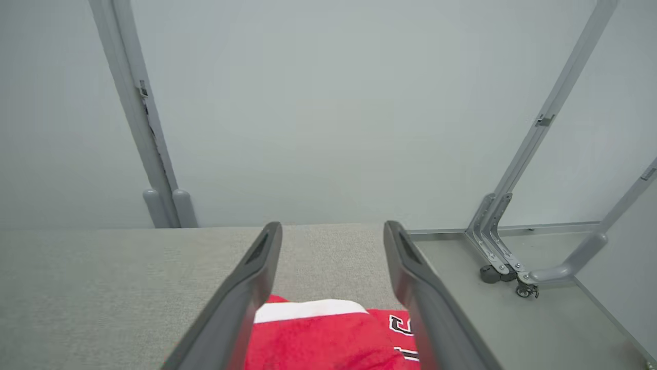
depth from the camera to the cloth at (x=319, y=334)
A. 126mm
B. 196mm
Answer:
B.
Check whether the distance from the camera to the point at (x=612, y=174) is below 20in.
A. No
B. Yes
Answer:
A.
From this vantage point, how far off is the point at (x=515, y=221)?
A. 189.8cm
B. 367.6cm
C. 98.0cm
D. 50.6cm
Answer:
C.
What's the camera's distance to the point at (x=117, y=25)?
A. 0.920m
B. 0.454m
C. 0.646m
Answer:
B.
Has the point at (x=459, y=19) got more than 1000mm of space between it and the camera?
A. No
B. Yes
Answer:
A.
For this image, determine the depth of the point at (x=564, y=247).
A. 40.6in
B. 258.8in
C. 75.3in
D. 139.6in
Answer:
A.
